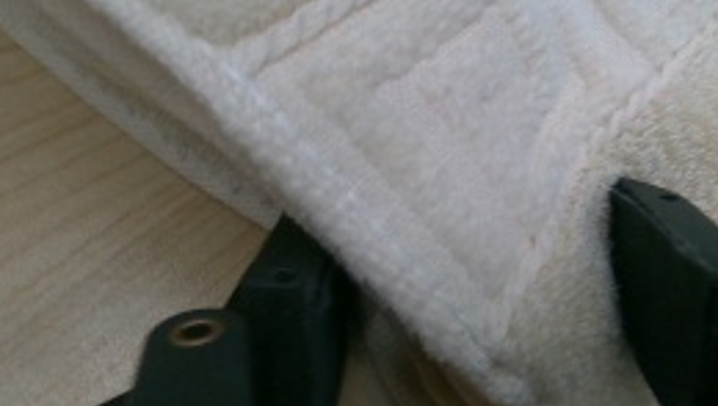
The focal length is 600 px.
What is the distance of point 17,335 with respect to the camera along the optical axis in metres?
0.096

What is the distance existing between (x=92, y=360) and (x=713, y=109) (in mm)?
109

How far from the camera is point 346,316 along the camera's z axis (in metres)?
0.084

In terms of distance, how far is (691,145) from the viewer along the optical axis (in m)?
0.094

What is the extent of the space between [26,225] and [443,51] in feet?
0.239

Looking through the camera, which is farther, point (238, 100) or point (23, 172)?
point (23, 172)

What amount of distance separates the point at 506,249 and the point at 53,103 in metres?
0.084

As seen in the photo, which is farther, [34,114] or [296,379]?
[34,114]

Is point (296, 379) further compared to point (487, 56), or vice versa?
point (487, 56)

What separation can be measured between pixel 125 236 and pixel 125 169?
0.013 m

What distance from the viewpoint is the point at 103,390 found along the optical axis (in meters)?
0.096

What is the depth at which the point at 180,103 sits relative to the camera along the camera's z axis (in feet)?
0.275

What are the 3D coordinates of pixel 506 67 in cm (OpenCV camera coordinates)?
(2.4, -2.2, 9.4)

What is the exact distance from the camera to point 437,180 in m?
0.084

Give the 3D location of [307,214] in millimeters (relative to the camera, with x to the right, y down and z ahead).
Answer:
(-6, 1, 78)

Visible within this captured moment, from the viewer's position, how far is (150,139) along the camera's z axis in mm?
101

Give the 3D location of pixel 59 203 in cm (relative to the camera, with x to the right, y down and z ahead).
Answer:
(-5.0, 0.0, 10.6)

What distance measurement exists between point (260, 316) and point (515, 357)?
3.3 centimetres

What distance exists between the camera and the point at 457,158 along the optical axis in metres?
0.087

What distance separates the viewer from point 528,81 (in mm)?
94

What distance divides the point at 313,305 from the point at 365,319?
18 mm
